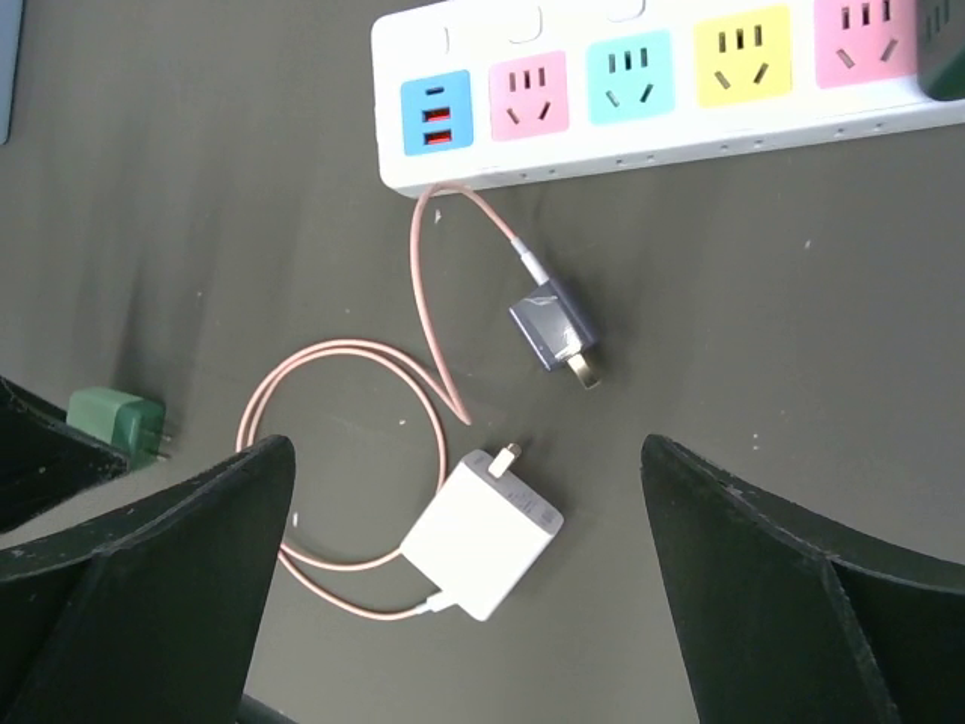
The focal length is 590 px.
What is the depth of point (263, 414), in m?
0.337
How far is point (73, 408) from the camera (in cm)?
35.6
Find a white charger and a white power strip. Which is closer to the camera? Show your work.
White charger: pixel (483, 536), depth: about 26.7 cm
White power strip: pixel (632, 83), depth: about 23.5 cm
Comparison: 23.5 < 26.7
Closer to the camera: white power strip
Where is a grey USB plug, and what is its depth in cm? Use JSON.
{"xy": [551, 331], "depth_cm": 25.4}
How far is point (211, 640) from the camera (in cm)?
10.2
